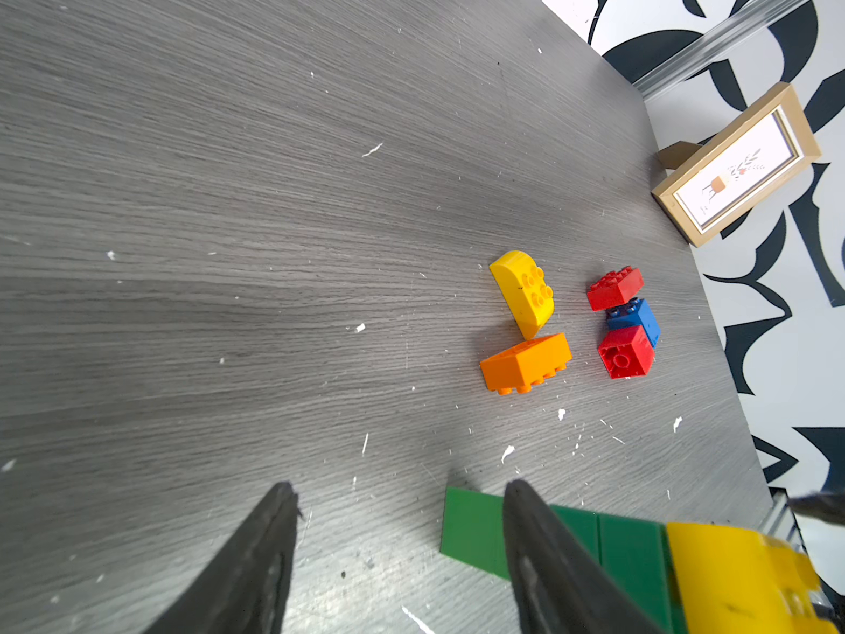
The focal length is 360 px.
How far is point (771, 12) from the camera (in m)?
0.62
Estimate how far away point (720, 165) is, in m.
0.58
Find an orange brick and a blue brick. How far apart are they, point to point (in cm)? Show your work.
Orange brick: at (526, 364), depth ≈ 22.9 cm
Blue brick: at (630, 315), depth ≈ 36.0 cm
Gap across the image ≈ 15.3 cm
Depth gap = 36.0 - 22.9 = 13.1 cm
Straight-line distance = √(gap across the image² + depth gap²) = √(15.3² + 13.1²) = 20.1 cm
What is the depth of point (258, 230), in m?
0.18
